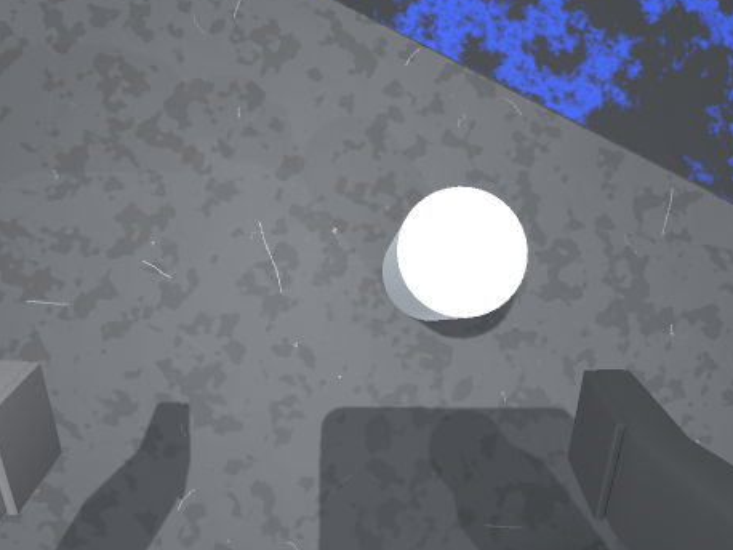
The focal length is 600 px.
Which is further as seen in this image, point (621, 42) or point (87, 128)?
point (621, 42)

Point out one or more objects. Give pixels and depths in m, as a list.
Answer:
- cylinder (455,256): 0.194 m

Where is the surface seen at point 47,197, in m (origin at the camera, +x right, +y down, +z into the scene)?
(-0.138, -0.033, 0.262)

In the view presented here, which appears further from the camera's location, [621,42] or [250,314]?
[621,42]

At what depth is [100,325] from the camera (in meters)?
0.26

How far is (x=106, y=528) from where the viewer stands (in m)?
0.25

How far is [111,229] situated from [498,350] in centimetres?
17.8

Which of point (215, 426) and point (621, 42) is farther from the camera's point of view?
point (621, 42)

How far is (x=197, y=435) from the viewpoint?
0.26 m

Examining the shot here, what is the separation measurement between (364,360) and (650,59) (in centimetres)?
110.7

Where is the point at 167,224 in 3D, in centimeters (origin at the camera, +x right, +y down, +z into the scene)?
(-8.7, -2.2, 26.3)

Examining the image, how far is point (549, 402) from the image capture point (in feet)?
0.86

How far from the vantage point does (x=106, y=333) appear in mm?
258

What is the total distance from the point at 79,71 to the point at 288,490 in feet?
0.67

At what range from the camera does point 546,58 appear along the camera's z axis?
1112 millimetres

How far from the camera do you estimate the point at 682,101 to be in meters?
1.12

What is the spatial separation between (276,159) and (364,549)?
0.572ft

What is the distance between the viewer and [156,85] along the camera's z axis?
0.27 meters
